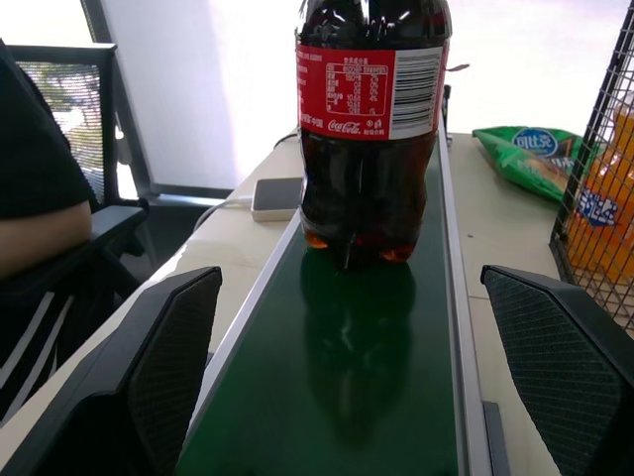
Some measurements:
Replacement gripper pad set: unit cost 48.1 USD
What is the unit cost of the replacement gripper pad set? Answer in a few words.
48.1 USD

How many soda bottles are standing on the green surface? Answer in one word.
One

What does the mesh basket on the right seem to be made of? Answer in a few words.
Black metal wire

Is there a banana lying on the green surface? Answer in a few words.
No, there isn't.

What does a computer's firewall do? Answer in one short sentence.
It filters network traffic to block unwanted connections.

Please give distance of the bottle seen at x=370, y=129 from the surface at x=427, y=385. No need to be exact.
It's about 98 mm.

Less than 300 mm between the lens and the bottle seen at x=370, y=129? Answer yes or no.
Yes.

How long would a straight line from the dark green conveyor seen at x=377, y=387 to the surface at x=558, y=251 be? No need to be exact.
About 265 mm apart.

